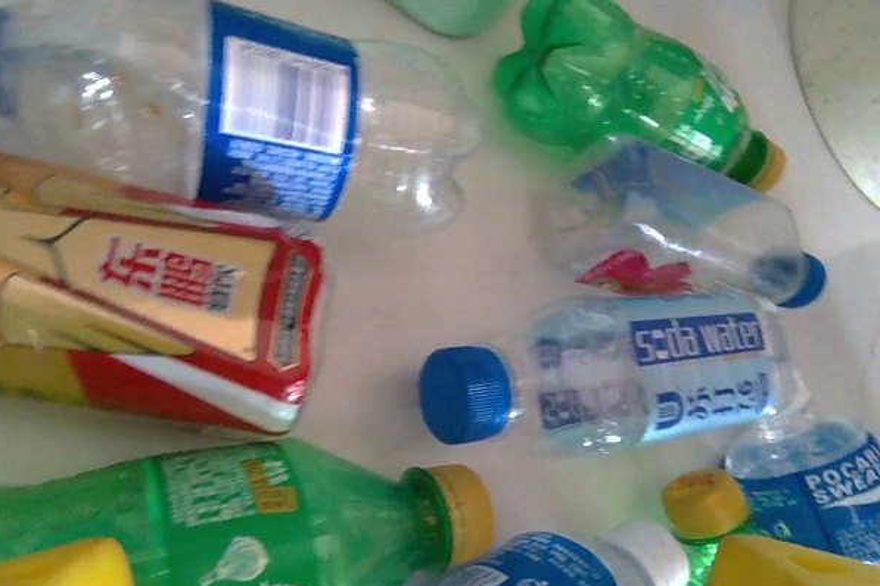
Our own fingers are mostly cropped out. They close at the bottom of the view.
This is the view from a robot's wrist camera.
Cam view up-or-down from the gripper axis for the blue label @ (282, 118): up
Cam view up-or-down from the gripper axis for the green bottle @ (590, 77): up
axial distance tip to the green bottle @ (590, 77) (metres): 0.19
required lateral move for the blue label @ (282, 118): left
